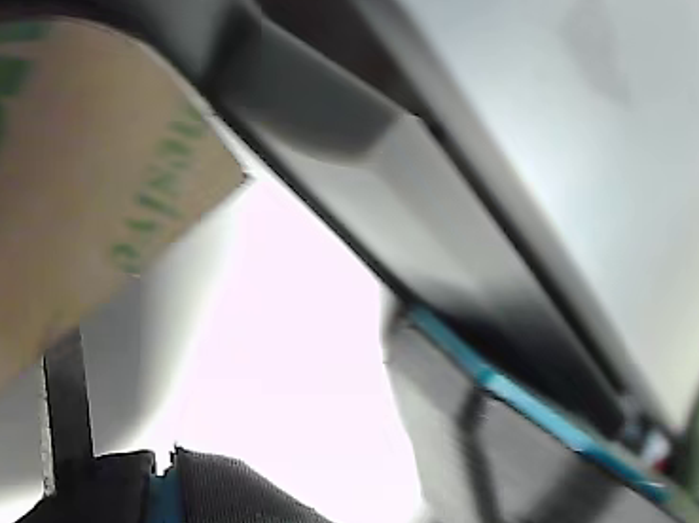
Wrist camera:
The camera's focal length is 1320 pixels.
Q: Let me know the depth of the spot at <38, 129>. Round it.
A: 11 centimetres
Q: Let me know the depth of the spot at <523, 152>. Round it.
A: 35 centimetres
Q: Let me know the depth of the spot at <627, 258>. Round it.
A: 43 centimetres
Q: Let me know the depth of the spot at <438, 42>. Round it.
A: 30 centimetres
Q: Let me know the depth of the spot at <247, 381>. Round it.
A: 15 centimetres
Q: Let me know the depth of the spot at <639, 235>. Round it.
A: 42 centimetres
